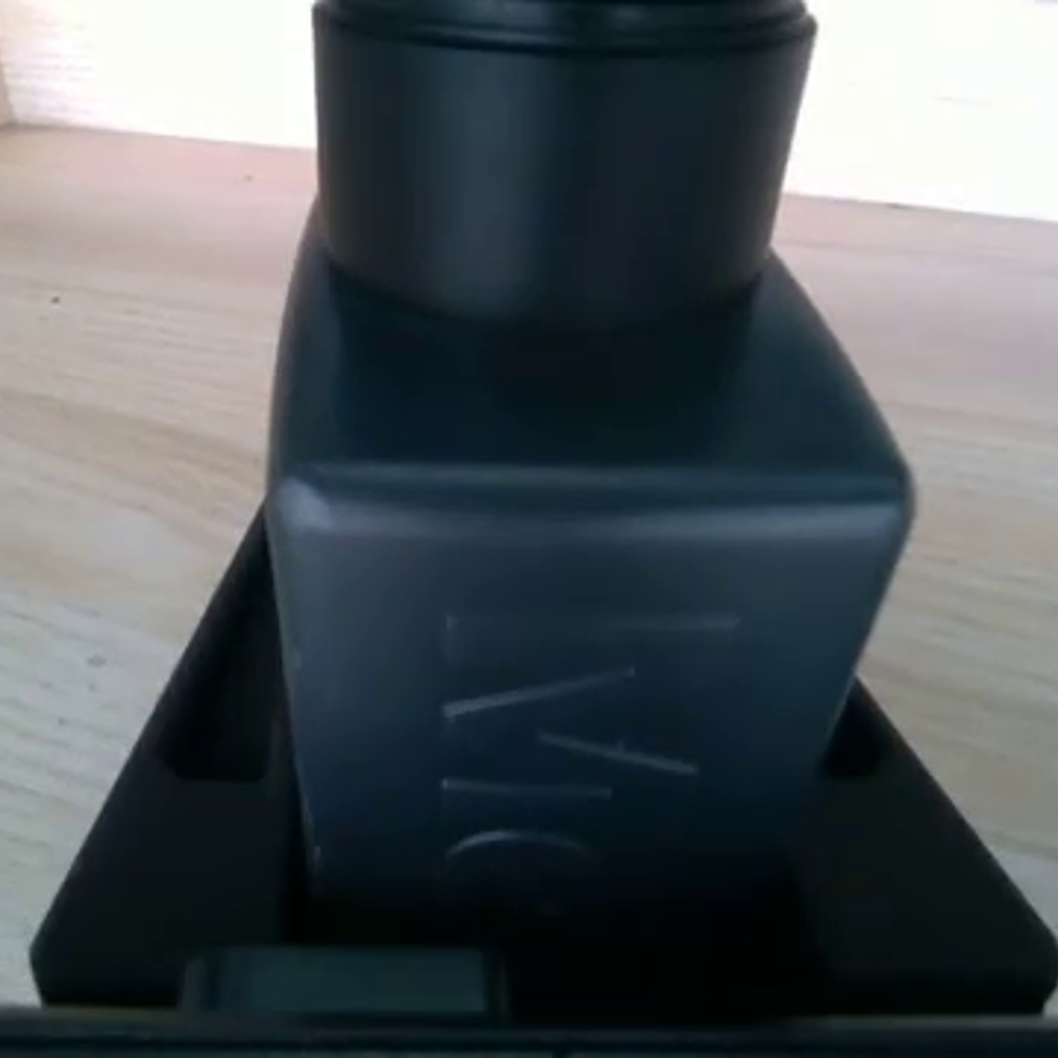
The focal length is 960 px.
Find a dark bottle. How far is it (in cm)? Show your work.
Pixel: (589, 489)
Edges: (271, 462), (900, 462)
Apparent span = 900 - 271 = 629 px
True span ≈ 3.7 cm
Depth = focal length * true span / apparent span = 960 * 3.7 / 629 = 5.6 cm
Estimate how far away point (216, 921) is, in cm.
6.7
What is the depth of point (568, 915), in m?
0.073
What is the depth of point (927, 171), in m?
0.332
